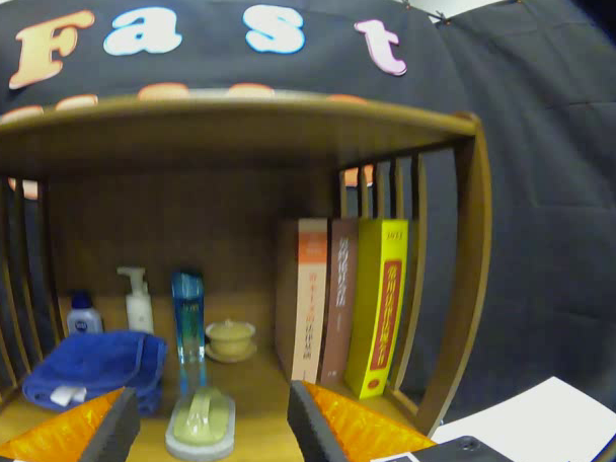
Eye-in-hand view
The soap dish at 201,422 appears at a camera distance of 27 cm.
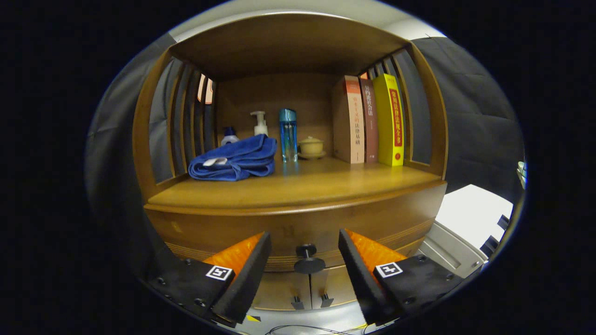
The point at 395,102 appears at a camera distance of 28 cm.
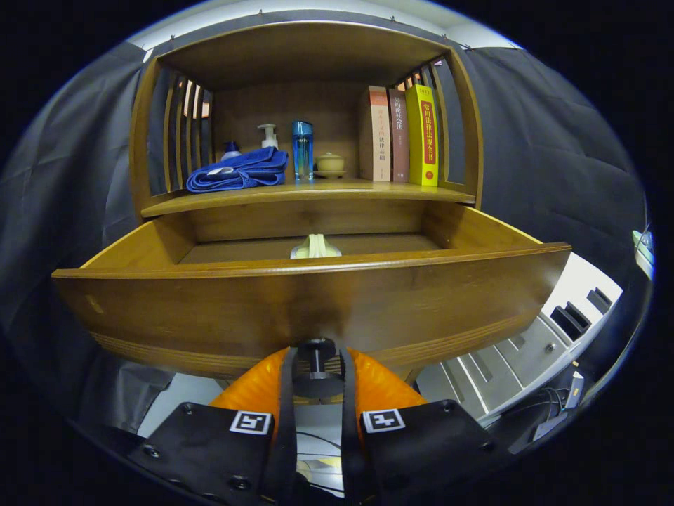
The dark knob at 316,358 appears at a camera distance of 13 cm.
